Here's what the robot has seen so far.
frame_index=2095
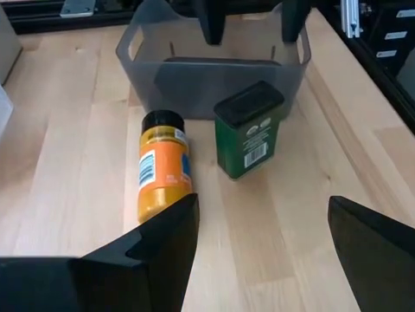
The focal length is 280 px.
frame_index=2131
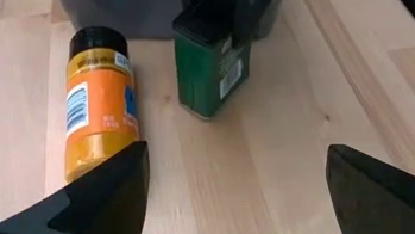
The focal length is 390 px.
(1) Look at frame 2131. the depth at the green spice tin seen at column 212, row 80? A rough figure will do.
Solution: 10in.
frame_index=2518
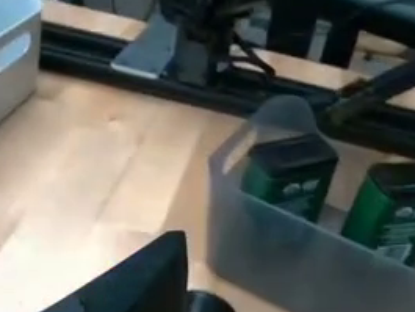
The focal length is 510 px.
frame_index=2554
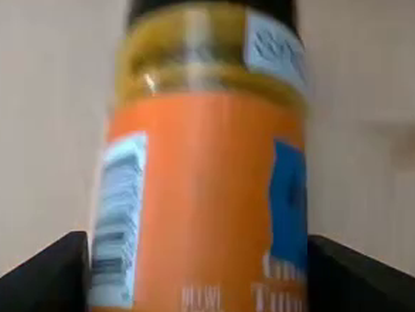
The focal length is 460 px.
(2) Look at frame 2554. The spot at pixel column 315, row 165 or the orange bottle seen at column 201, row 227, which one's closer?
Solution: The orange bottle seen at column 201, row 227.
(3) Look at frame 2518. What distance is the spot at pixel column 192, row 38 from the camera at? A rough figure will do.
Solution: 20in.
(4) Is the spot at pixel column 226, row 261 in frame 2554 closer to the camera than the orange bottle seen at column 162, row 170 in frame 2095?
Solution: Yes.
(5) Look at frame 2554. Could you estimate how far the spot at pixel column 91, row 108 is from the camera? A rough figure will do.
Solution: 6in.
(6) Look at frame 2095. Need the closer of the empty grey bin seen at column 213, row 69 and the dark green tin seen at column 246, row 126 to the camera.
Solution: The dark green tin.
